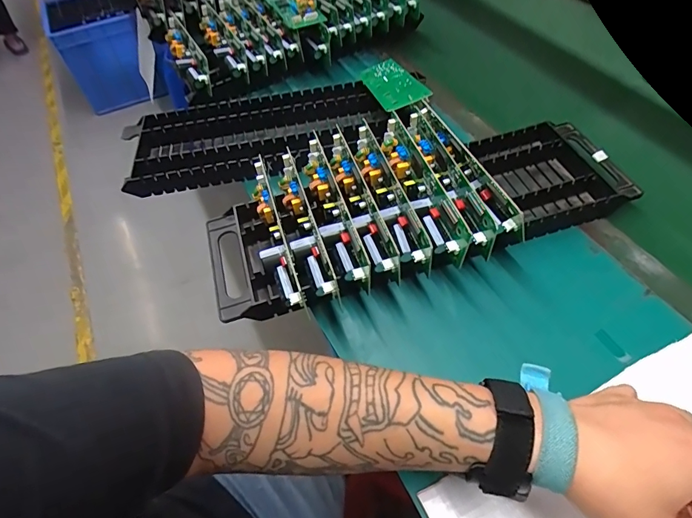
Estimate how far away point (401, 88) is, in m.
0.56
